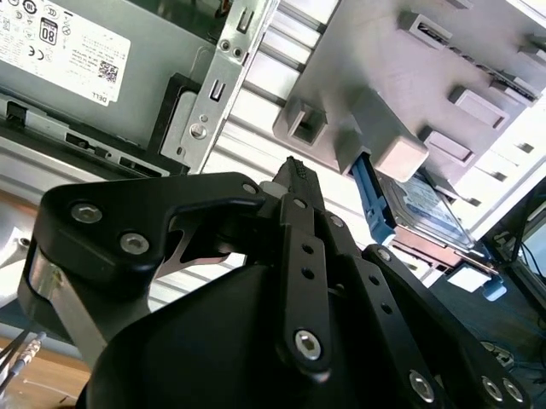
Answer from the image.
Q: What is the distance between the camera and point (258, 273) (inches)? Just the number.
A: 3.6
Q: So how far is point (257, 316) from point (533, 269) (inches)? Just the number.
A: 64.5
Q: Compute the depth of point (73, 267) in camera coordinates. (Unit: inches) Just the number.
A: 2.9
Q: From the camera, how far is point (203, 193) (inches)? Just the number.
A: 4.1
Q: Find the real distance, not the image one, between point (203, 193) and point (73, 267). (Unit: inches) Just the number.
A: 1.6
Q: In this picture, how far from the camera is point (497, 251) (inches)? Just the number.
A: 44.0
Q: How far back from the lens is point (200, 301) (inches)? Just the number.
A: 2.9
